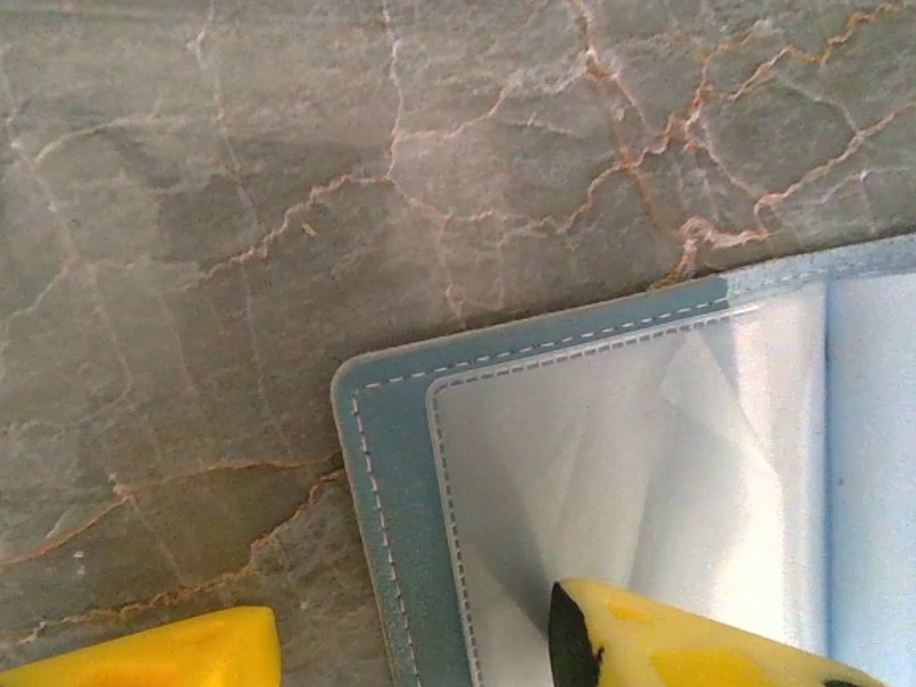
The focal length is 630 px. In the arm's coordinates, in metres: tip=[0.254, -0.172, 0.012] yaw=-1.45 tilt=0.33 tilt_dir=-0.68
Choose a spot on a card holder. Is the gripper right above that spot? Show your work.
Card holder: at (384, 525)
Going straight down, the gripper lands at: (404, 604)
Offset right in the image ≈ -0.002 m
Offset up in the image ≈ 0.013 m
Image right, in the arm's axes = (cos(yaw), sin(yaw)) = (cos(-1.45), sin(-1.45)) = (0.121, -0.993)
Image up, in the arm's axes = (-sin(yaw), cos(yaw)) = (0.993, 0.121)
Move = offset right × image right + offset up × image up = -0.002 × (0.121, -0.993) + 0.013 × (0.993, 0.121) = (0.013, 0.004) m
Target = tip + move = (0.254, -0.172) + (0.013, 0.004) = (0.267, -0.168) m
Length of the move = √(0.013² + 0.004²) = 0.014 m
Lined up (within 0.02 m)? 0.014 < 0.02, so yes
